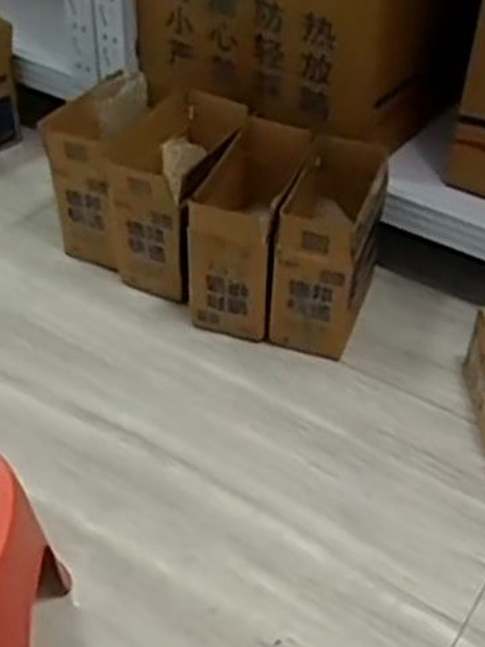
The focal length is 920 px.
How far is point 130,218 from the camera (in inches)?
47.07

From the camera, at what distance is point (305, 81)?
123.1 cm

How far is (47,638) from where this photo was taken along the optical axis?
85.0cm

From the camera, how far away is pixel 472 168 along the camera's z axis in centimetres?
120.6

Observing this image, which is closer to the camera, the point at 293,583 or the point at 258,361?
the point at 293,583

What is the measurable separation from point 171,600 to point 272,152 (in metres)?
0.635

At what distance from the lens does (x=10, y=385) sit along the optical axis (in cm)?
111.2

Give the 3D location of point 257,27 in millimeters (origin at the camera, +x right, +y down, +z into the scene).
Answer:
(21, -392, 1234)

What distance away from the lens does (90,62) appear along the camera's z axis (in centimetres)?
144.8

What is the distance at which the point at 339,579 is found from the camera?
918mm

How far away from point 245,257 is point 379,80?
0.962ft

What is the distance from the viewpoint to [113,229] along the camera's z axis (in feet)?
4.097

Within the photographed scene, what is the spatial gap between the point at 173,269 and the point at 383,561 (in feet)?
1.581

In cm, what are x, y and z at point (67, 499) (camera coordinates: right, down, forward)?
(-18.4, 18.7, 98.5)

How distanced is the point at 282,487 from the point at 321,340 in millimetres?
221

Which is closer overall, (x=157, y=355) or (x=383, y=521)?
(x=383, y=521)

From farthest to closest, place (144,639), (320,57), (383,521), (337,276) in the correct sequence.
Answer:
(320,57) > (337,276) > (383,521) > (144,639)

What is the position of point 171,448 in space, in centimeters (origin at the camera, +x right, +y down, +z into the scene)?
(-8.0, 14.2, 104.9)

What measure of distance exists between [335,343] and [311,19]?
1.368 feet

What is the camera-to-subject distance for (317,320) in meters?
1.127

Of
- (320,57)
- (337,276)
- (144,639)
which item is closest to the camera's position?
(144,639)

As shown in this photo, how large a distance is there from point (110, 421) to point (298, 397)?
22.4cm

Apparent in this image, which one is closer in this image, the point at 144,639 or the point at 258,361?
the point at 144,639
